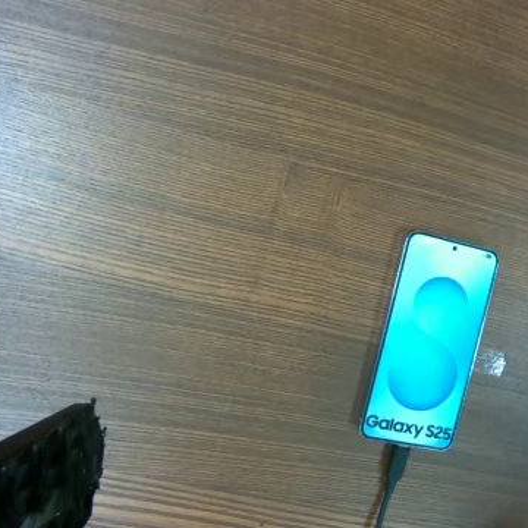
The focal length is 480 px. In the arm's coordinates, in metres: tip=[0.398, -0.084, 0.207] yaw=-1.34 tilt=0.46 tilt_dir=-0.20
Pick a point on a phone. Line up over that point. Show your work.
Phone: pixel (446, 272)
Going straight down, the gripper lands at: (263, 302)
Gap right in the image ≈ 0.124 m
Gap up in the image ≈ 0.020 m
Image right, in the arm's axes = (cos(yaw), sin(yaw)) = (cos(-1.34), sin(-1.34)) = (0.229, -0.973)
Image up, in the arm's axes = (-sin(yaw), cos(yaw)) = (0.973, 0.229)
Move = gap right × image right + gap up × image up = 0.124 × (0.229, -0.973) + 0.020 × (0.973, 0.229) = (0.048, -0.116) m
Target = tip + move = (0.398, -0.084) + (0.048, -0.116) = (0.446, -0.200) m
Distance to move = √(0.048² + (-0.116)²) = 0.126 m
Lined up to begin with (within 0.02 m)? 0.126 ≥ 0.02, so no
